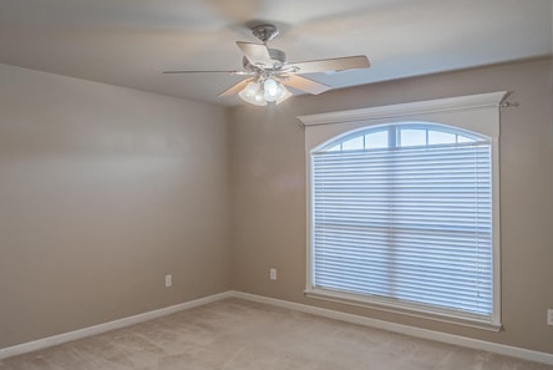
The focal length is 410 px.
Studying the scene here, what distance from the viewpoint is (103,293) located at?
3.93m

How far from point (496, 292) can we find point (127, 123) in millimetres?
3857

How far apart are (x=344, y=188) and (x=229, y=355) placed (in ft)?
6.86

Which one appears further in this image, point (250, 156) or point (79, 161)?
point (250, 156)

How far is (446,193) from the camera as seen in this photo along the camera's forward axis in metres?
3.79

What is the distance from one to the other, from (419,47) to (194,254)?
327cm

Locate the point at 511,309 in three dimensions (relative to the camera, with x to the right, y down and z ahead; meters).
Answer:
(1.99, 1.06, 3.44)

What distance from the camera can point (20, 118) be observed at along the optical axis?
3.45m

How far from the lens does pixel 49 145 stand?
363cm

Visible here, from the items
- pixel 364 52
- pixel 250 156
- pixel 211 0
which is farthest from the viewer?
pixel 250 156

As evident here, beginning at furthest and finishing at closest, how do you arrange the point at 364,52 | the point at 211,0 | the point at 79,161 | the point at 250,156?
the point at 250,156, the point at 79,161, the point at 364,52, the point at 211,0

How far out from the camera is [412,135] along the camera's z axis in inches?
157

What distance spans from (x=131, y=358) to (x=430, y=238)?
9.46 ft

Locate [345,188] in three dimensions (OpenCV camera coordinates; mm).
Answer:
(738, 47, 4391)

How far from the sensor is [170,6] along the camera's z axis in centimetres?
236

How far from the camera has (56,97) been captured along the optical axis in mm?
3700

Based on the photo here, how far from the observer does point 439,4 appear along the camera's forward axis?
2404 millimetres

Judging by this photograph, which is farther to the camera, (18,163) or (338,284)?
(338,284)

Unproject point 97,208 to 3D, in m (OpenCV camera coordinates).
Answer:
(-1.77, 0.24, 3.94)

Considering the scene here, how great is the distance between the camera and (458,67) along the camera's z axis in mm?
3640

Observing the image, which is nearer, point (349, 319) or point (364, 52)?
point (364, 52)

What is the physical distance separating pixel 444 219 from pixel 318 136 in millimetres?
1575

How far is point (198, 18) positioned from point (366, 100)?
7.24ft
